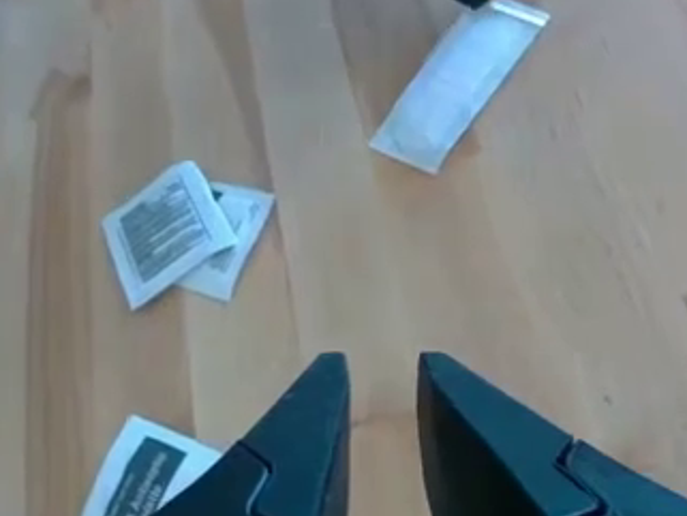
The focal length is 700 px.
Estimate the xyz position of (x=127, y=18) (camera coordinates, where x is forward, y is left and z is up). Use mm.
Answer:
(385, 120, 132)

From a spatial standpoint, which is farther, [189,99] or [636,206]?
[189,99]

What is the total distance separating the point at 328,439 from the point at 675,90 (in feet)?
0.795

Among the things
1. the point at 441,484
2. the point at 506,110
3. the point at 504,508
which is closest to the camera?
the point at 504,508

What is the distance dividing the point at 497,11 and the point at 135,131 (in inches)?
7.02

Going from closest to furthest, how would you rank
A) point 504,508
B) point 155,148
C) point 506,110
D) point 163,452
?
point 504,508 < point 163,452 < point 506,110 < point 155,148

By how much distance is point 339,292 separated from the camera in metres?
0.268

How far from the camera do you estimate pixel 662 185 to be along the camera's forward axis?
9.81 inches

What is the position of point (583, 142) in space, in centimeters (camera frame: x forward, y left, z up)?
(26.6, -9.1, 4.4)

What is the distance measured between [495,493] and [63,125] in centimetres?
34.2

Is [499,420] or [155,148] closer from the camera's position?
[499,420]

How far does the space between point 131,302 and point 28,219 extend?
0.087 meters

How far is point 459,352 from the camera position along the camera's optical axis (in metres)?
0.243

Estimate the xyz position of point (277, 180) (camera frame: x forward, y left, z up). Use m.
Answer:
(0.301, 0.029, 0.033)

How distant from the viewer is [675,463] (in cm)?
20.8

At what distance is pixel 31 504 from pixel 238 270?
4.75 inches

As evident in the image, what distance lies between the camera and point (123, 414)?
271 mm

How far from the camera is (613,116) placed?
267mm

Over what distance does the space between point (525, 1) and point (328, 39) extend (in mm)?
90

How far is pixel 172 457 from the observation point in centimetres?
25.5

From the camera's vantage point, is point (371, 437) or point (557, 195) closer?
point (371, 437)

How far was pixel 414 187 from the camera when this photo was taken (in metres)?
0.280

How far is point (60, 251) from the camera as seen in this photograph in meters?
0.320
